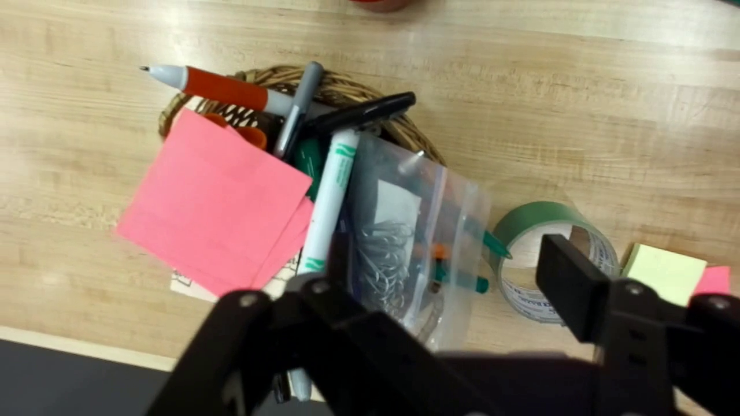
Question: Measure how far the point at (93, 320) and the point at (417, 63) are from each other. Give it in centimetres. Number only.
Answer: 41.5

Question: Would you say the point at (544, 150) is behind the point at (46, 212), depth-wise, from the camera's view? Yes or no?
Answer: no

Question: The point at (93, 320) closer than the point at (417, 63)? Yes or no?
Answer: no

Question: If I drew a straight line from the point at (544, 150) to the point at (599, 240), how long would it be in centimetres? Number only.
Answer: 7.9

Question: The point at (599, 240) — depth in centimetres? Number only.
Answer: 31.3

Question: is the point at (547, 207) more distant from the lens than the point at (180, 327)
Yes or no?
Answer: no

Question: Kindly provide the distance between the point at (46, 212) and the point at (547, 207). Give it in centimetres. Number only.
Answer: 45.8

